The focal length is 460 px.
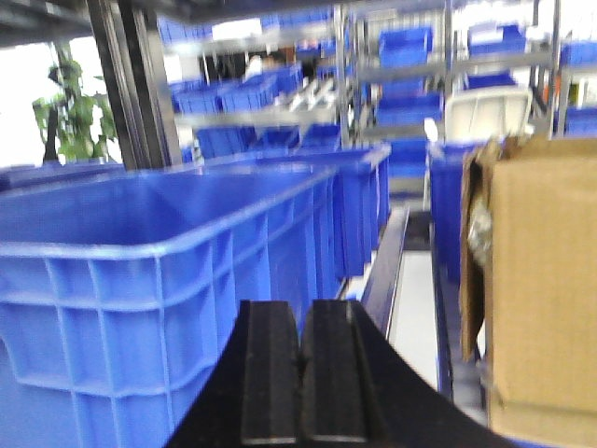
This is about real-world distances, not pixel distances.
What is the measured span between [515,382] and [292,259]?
0.208 m

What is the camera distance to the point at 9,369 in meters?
0.266

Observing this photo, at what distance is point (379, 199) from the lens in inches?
33.02

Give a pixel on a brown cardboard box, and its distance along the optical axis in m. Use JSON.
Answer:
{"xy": [536, 281], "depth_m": 0.288}

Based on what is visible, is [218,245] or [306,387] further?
[218,245]

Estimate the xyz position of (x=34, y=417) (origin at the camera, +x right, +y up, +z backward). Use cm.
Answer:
(-15.6, -12.3, -27.1)

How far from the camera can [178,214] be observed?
26.26 inches

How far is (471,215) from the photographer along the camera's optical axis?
0.317 meters

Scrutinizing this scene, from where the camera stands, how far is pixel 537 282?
0.288 m

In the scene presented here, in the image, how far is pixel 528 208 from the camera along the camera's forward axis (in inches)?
11.06

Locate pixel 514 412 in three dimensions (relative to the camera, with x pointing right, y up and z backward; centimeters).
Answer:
(14.7, -13.9, -31.6)

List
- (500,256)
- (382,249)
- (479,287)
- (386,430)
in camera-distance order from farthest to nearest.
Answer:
(382,249)
(479,287)
(500,256)
(386,430)

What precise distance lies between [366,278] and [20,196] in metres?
0.447

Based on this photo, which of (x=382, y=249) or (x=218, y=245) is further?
(x=382, y=249)

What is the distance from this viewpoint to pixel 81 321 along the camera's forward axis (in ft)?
0.797

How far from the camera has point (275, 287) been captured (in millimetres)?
389

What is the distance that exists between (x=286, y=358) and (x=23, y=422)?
0.867 ft

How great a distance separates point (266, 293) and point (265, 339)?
0.271 metres

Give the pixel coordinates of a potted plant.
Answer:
(70,116)
